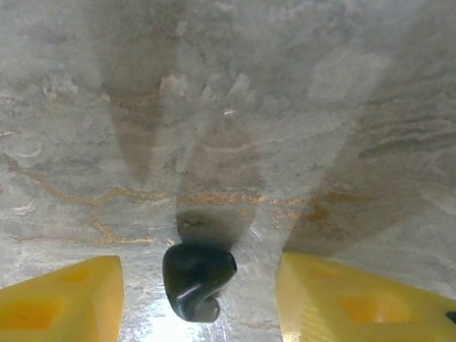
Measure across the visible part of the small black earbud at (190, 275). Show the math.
Physical size ≈ 1.7 cm
Edge pixels: (171, 306), (212, 244)
Size in pixels = √((212 − 171)² + (306 − 244)²) = 74 px
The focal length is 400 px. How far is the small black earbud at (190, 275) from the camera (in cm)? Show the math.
Depth = focal length × physical size / size in pixels = 400 × 1.7 / 74 = 9.2 cm
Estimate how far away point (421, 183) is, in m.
0.072
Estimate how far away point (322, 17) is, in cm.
5.8
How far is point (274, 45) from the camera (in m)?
0.062
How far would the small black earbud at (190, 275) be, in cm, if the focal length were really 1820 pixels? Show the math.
Depth = focal length × physical size / size in pixels = 1820 × 1.7 / 74 = 41.8 cm
